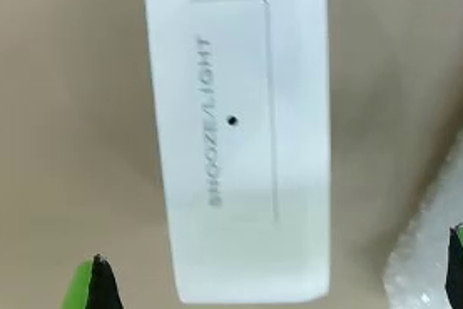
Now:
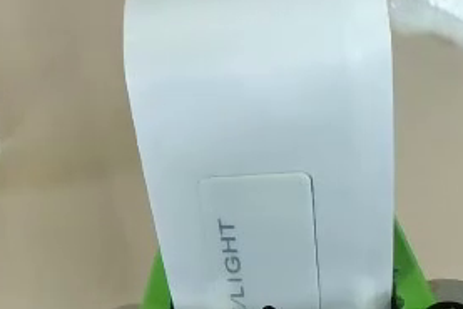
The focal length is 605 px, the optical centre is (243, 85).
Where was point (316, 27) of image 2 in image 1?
moved
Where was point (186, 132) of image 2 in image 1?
moved
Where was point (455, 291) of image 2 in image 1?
on the gripper
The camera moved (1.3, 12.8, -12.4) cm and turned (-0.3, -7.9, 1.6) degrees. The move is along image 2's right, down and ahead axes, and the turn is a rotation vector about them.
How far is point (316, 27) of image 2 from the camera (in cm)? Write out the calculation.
In image 1: it moved, so can't triangulate
Estimated depth ≈ 9.8 cm
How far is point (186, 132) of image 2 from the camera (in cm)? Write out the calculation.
In image 1: it moved, so can't triangulate
Estimated depth ≈ 10.4 cm
